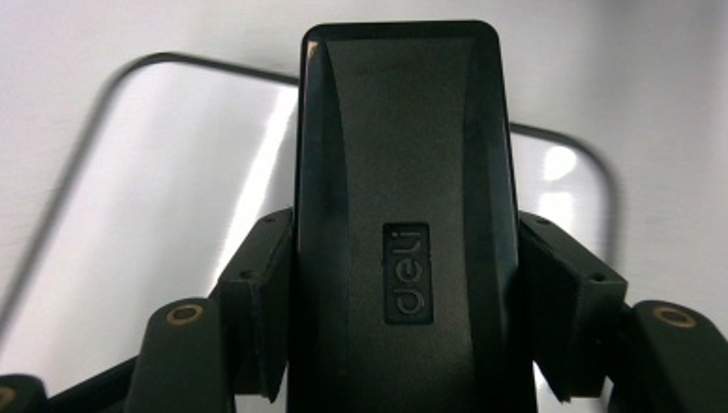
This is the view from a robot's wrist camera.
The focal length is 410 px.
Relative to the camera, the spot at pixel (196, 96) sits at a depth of 13.5 cm.
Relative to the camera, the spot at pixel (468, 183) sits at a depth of 8.3 cm.
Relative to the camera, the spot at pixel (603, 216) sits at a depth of 11.8 cm.
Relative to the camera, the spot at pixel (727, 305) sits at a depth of 11.3 cm.
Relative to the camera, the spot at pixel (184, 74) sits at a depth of 13.7 cm.
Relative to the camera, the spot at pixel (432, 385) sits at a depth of 7.3 cm.
